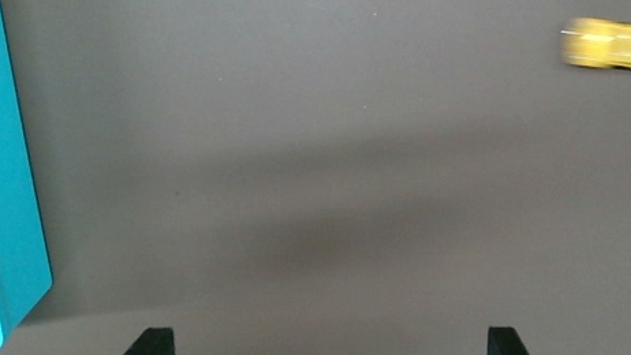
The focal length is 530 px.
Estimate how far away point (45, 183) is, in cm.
53.0
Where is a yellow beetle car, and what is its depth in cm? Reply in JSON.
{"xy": [594, 43], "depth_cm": 52.9}
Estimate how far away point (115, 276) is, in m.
0.552
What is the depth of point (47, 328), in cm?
55.8
